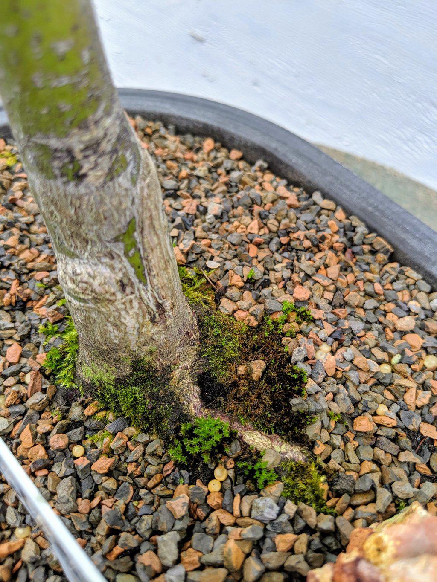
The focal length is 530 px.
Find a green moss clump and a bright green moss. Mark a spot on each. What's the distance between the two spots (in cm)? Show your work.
Green moss clump: pixel (243, 350), depth ~ 17.4 cm
Bright green moss: pixel (137, 395), depth ~ 16.1 cm
Difference across the image ~ 3.5 cm
Depth difference = 17.4 - 16.1 = 1.3 cm
Straight-line distance = sqrt(difference across the image**2 + depth difference**2) = sqrt(3.5**2 + 1.3**2) = 3.7 cm
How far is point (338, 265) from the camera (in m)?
0.200
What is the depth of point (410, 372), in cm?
18.0
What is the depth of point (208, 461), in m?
0.156
